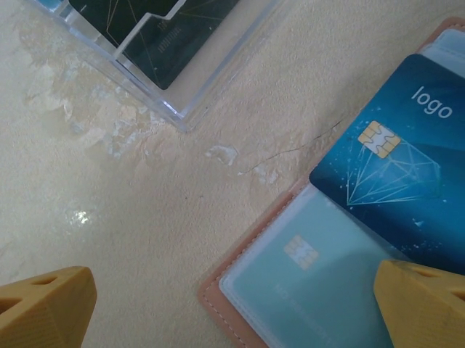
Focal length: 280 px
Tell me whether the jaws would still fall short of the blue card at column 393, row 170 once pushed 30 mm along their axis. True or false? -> false
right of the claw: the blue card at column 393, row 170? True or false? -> true
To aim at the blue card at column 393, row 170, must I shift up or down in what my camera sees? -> up
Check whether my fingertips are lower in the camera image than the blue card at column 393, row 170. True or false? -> true
